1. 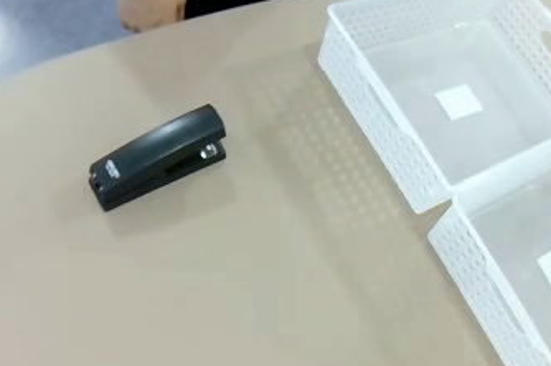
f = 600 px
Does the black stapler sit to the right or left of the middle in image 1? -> left
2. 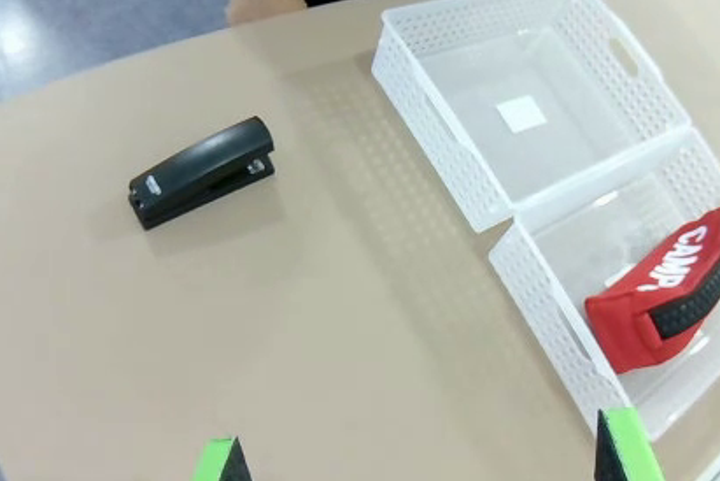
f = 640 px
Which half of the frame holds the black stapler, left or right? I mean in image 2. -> left
